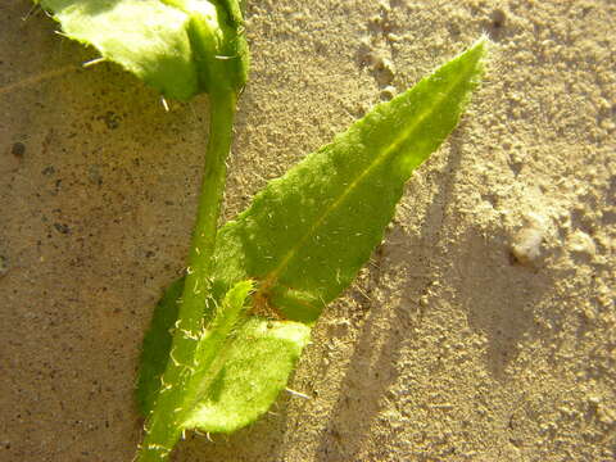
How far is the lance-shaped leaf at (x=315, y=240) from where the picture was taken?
7.2 cm.

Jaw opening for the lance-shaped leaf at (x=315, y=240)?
0.9 cm.

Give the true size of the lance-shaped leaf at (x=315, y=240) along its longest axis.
3.7 cm.

